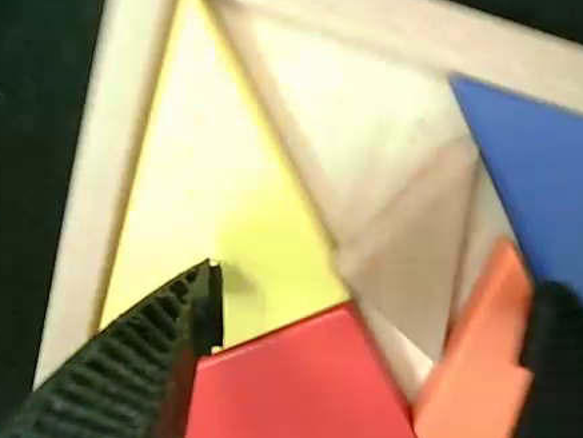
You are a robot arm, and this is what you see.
sensor-to-yellow triangle at column 206, row 199 distance: 14 centimetres.
d(the yellow triangle at column 206, row 199, the point at column 411, row 163): 5 centimetres.
camera range to the point at column 156, row 297: 12 centimetres.
which farther the point at column 260, row 36 vs the point at column 328, row 393: The point at column 328, row 393.
lens-to-point at column 504, row 366 distance: 14 centimetres.
the point at column 467, row 270 observed depth: 14 centimetres.
Euclidean the point at column 156, row 297–the point at column 260, row 36: 6 centimetres.
lens-to-point at column 411, row 163 distance: 13 centimetres.
